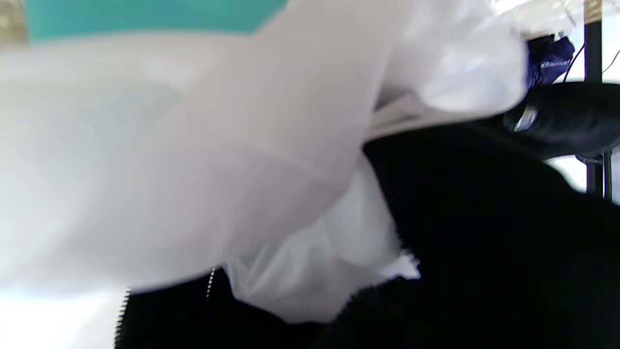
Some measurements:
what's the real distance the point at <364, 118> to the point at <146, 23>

17.1 centimetres

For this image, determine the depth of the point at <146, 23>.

17.2 centimetres

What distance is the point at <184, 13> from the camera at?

18.2 centimetres

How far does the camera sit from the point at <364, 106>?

8.2 centimetres

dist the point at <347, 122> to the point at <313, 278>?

4.8 centimetres

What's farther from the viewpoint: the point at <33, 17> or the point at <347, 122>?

the point at <33, 17>

